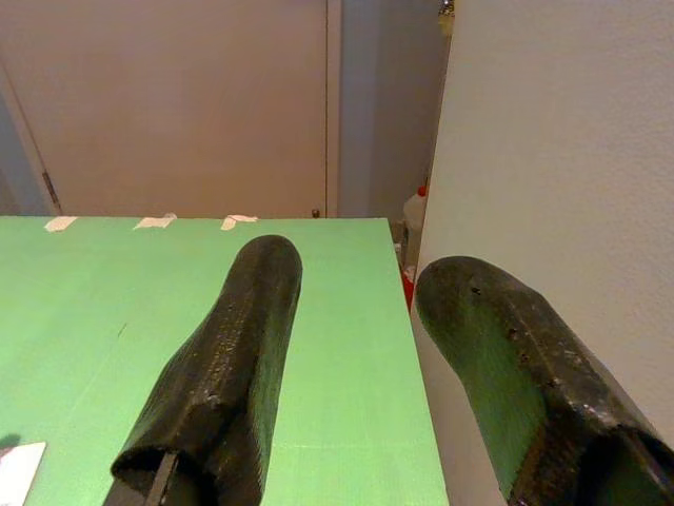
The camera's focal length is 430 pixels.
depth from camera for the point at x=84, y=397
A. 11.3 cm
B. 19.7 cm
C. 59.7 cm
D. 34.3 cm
D.
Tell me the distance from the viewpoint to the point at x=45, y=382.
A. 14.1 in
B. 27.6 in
A.
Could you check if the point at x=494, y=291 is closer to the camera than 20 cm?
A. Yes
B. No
A.
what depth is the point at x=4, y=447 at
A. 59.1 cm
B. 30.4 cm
B.
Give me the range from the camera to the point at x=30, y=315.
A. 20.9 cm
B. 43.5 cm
B.
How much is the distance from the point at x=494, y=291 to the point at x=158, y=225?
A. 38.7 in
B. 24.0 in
B.
